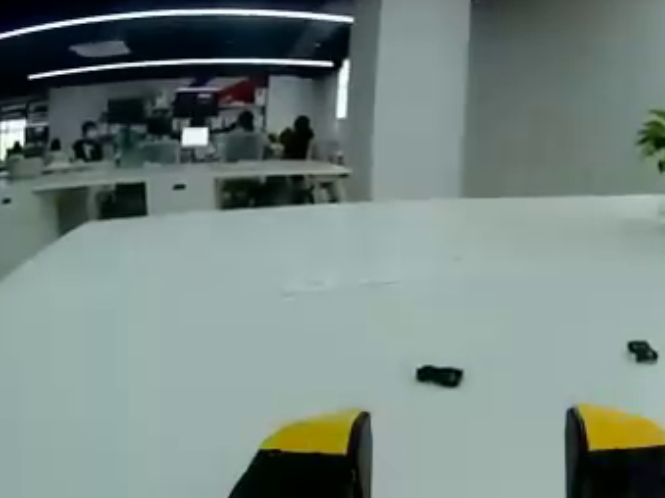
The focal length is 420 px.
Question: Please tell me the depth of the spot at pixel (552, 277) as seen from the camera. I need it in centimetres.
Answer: 44.3 centimetres

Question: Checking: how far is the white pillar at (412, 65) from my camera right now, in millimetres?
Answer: 2527 millimetres

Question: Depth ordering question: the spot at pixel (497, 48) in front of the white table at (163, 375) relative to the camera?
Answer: Nope

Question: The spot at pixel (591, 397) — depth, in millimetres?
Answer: 219 millimetres

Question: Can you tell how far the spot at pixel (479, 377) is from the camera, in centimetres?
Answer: 26.2 centimetres

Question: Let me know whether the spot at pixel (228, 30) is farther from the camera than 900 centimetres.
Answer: Nope

